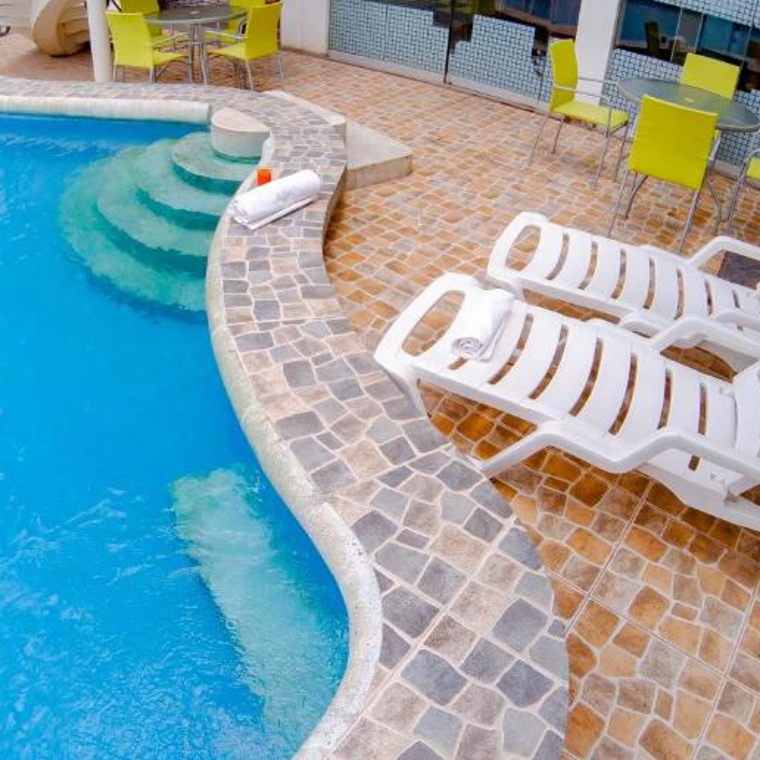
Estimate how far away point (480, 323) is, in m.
3.71
